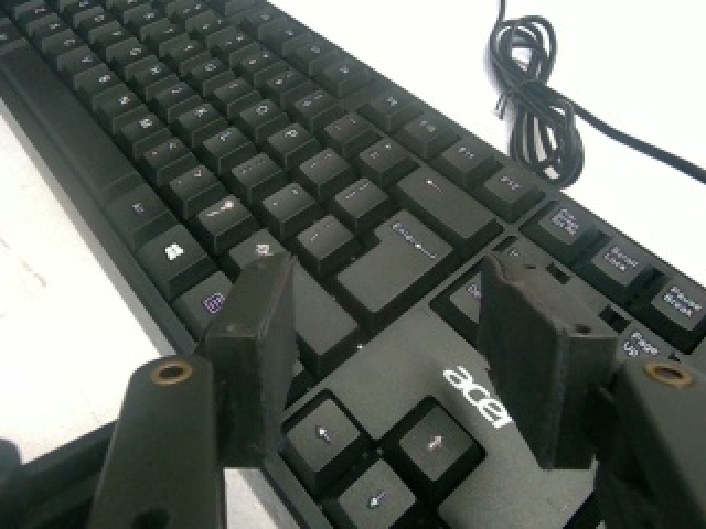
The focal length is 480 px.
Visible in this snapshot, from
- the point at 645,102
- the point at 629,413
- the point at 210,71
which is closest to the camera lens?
the point at 629,413

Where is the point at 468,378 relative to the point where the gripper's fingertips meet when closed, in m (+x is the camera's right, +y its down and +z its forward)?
(0.023, 0.024, 0.014)

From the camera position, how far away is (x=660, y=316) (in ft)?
0.43

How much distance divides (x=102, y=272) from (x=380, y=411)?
109 mm

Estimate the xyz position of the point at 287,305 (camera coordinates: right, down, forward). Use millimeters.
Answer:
(-12, 8, 90)

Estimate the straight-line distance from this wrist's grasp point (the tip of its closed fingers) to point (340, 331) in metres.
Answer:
0.02

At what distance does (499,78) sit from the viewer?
229 millimetres

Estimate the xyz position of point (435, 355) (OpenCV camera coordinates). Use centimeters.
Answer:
(2.2, 2.5, 13.0)

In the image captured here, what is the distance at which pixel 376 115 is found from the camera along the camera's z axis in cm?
18.1

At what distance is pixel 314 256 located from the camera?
143 mm

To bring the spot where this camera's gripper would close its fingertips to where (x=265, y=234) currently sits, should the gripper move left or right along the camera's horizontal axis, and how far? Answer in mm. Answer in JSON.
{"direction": "left", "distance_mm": 34}

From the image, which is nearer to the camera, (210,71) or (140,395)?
(140,395)

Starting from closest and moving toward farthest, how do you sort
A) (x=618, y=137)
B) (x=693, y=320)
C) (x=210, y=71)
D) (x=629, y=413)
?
(x=629, y=413) → (x=693, y=320) → (x=618, y=137) → (x=210, y=71)

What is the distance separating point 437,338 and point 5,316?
13.9 cm

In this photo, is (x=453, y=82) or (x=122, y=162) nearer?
(x=122, y=162)

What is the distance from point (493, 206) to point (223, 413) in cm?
11.6

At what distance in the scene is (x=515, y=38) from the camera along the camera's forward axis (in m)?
0.24

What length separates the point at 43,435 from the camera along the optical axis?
0.13m

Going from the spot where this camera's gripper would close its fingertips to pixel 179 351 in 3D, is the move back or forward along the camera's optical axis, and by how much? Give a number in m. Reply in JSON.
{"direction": "forward", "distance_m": 0.021}

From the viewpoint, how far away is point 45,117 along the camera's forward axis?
186 millimetres

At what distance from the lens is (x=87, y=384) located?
0.14 m

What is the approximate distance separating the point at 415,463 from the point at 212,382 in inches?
2.45

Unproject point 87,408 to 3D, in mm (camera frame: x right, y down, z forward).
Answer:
(-77, 42, 137)

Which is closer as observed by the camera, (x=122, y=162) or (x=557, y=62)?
(x=122, y=162)

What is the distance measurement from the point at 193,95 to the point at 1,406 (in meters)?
0.13

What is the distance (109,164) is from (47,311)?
55 millimetres

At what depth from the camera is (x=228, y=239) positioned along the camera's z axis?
0.491 feet
